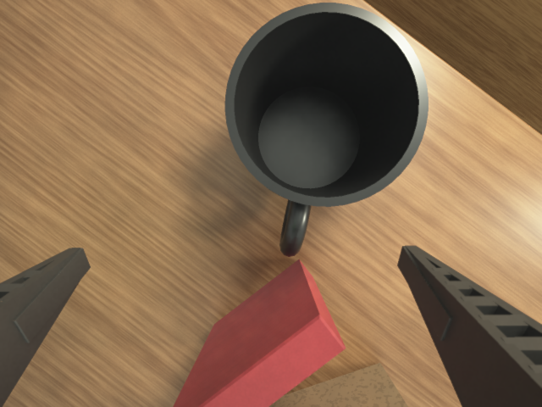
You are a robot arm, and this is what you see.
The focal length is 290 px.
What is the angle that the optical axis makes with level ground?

about 89 degrees

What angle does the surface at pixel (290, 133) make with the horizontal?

about 0 degrees

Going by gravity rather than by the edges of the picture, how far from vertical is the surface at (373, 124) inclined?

about 8 degrees

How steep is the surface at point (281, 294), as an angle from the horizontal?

about 90 degrees

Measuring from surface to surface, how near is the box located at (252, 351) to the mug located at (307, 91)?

about 0.012 metres

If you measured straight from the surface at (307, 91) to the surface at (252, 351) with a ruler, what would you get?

about 0.151 metres

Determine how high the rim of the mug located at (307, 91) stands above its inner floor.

about 0.064 metres

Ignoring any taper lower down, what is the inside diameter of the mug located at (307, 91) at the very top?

about 0.077 metres

